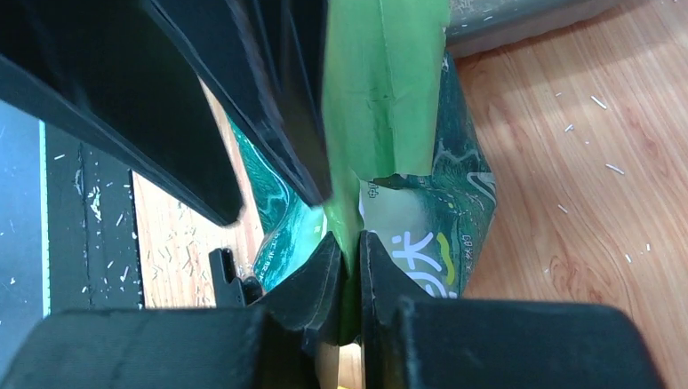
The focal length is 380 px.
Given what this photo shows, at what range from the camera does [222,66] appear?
7.7cm

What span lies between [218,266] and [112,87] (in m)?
0.27

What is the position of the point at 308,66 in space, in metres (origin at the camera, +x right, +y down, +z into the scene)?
(-0.009, -0.031, 0.094)

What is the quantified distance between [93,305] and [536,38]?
477mm

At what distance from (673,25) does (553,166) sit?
12.9cm

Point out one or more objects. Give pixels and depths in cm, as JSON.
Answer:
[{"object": "litter box", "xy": [528, 8], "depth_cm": 23.3}, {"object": "green bag", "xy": [387, 85], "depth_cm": 16.4}]

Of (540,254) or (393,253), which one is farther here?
(540,254)

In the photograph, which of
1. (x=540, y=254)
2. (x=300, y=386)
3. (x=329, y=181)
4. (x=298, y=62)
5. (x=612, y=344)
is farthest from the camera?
(x=540, y=254)

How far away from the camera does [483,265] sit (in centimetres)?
27.6

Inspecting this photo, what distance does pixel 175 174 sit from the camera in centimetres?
10.4

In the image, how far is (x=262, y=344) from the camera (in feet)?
0.14

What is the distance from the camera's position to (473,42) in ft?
0.85

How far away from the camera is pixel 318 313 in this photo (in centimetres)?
7.8

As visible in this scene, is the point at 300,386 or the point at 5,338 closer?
the point at 300,386

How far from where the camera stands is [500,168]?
28.5 cm

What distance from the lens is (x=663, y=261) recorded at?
23.9 centimetres

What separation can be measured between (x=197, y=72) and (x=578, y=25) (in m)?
0.31

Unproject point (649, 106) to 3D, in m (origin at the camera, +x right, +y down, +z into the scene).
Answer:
(0.213, -0.062, 0.260)
